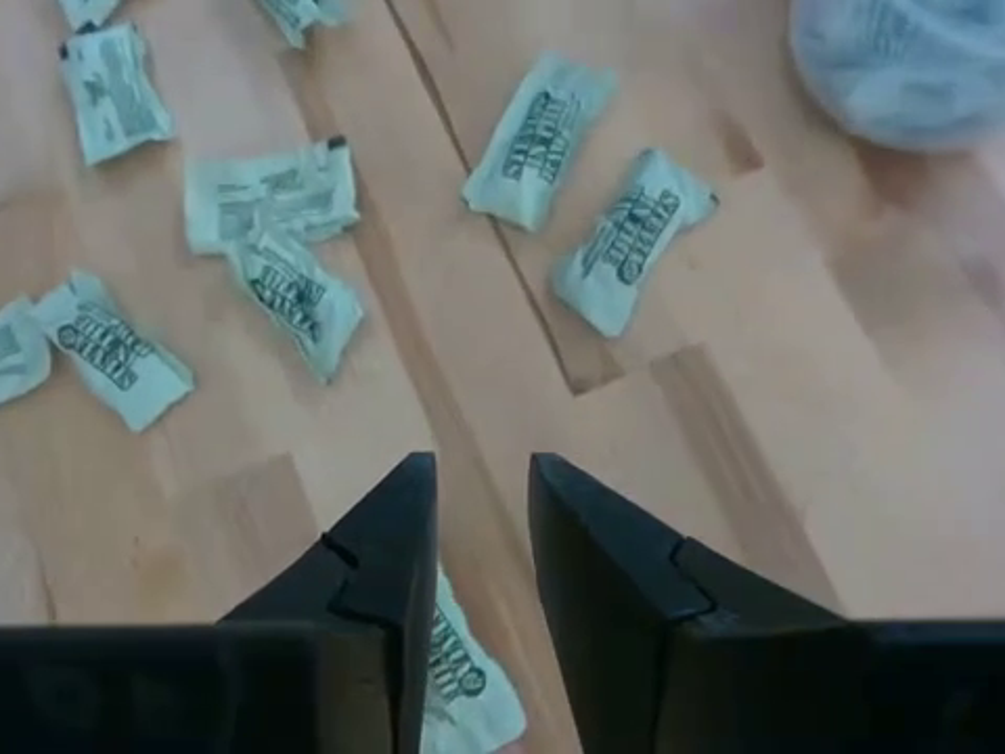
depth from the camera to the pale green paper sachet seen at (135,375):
21.8 centimeters
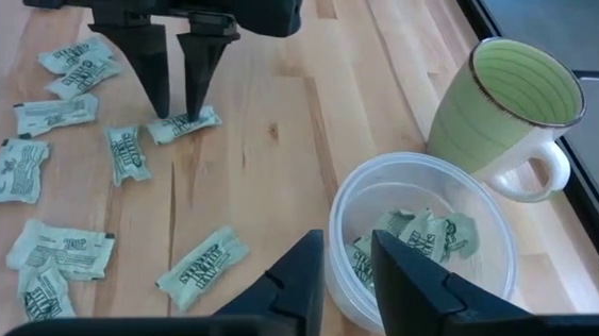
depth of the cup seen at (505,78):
27.5 centimeters
